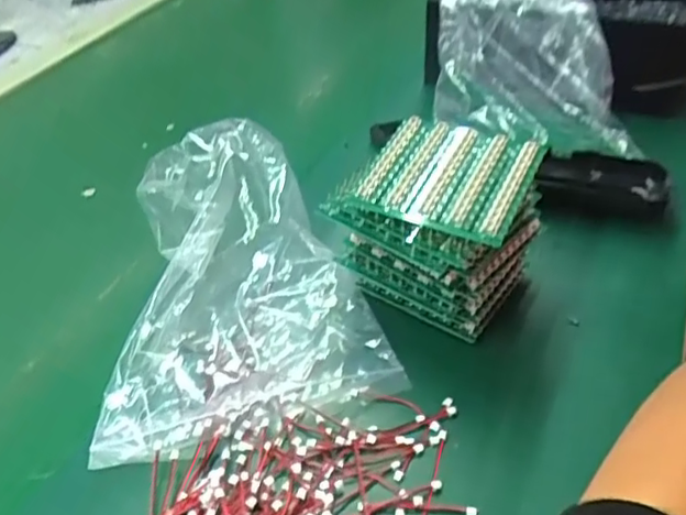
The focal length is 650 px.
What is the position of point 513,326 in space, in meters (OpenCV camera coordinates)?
(0.107, 0.043, 0.409)

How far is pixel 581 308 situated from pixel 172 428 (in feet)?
0.861

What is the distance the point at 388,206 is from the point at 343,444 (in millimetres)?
130

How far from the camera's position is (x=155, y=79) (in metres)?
1.429

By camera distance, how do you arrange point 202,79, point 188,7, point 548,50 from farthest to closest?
point 202,79 → point 188,7 → point 548,50

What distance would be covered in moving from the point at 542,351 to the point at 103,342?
1.946 ft

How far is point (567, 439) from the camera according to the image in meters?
0.350

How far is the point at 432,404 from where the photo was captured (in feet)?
1.218

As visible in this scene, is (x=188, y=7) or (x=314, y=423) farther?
(x=188, y=7)

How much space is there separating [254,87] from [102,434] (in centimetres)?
115.2

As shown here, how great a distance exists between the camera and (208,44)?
1328 millimetres

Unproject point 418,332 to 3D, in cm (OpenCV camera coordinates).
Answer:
(4.7, 4.7, 41.1)

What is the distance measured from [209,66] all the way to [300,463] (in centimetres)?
118.4

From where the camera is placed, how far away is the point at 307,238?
0.478m

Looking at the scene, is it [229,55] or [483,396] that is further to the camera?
[229,55]

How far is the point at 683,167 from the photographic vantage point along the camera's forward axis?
2.694 feet

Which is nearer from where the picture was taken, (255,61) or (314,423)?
(314,423)

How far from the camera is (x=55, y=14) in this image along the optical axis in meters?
0.925

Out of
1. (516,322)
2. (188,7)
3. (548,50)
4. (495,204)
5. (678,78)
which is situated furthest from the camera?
(188,7)

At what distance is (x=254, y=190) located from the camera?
0.439m

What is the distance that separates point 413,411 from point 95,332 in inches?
21.98

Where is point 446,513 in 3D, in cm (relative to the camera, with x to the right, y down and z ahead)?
(5.1, 12.6, 32.5)

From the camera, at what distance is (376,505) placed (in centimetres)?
32.8
